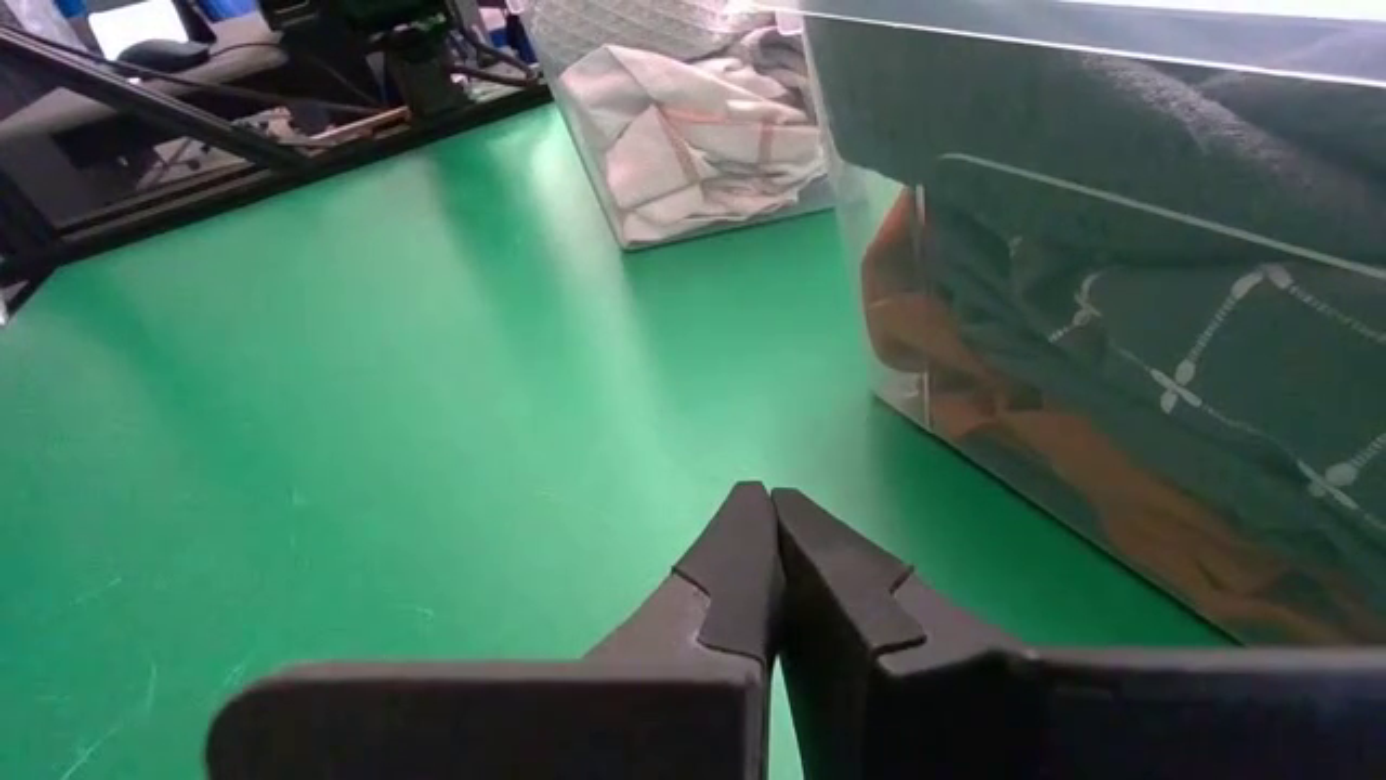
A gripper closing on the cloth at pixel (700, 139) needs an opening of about 4.2 inches.
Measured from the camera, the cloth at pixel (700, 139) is 14.3 inches away.
